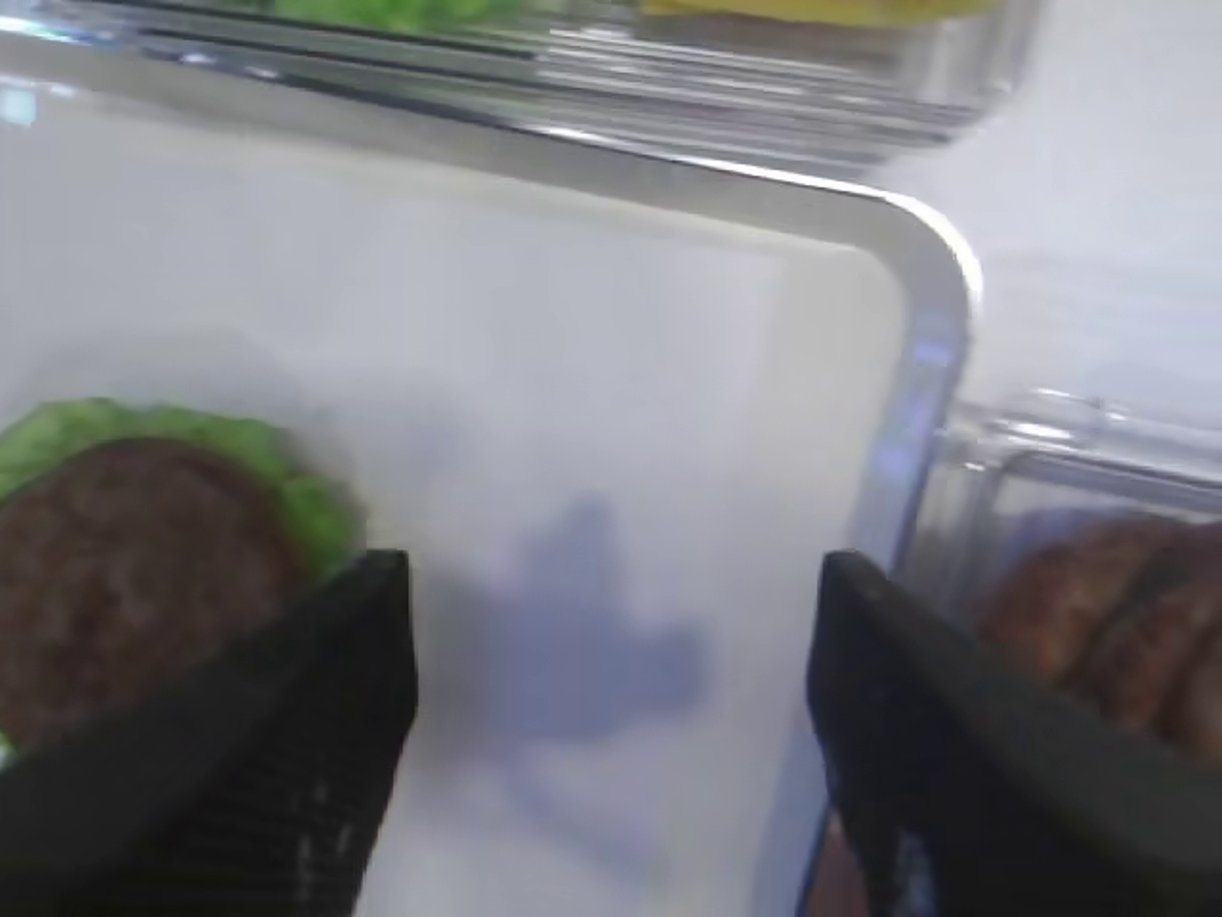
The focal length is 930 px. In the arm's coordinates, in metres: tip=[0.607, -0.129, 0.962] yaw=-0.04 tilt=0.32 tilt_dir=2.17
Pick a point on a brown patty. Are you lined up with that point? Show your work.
Brown patty: at (146, 553)
Spot straight below the gripper: (703, 471)
Offset right in the image: about -0.131 m
Offset up in the image: about -0.019 m
Image right, in the arm's axes = (cos(yaw), sin(yaw)) = (cos(-0.04), sin(-0.04)) = (0.999, -0.040)
Image up, in the arm's axes = (-sin(yaw), cos(yaw)) = (0.040, 0.999)
Move = offset right * image right + offset up * image up = -0.131 * (0.999, -0.040) + (-0.019) * (0.040, 0.999) = (-0.132, -0.014) m
New position = tip + move = (0.607, -0.129) + (-0.132, -0.014) = (0.475, -0.143) m
Distance to move = sqrt((-0.132)^2 + (-0.014)^2) = 0.133 m
Lined up (within 0.02 m)? 0.133 >= 0.02, so no
